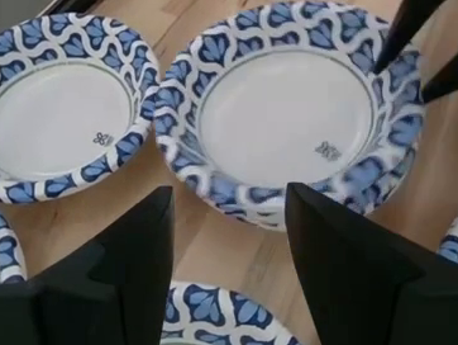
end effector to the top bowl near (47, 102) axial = 26.3 cm
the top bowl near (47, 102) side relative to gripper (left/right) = Left
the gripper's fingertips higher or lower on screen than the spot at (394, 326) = Higher
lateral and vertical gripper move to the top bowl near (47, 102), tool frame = 14.1 cm to the left, then 4.7 cm down
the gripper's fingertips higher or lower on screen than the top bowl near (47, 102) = Lower
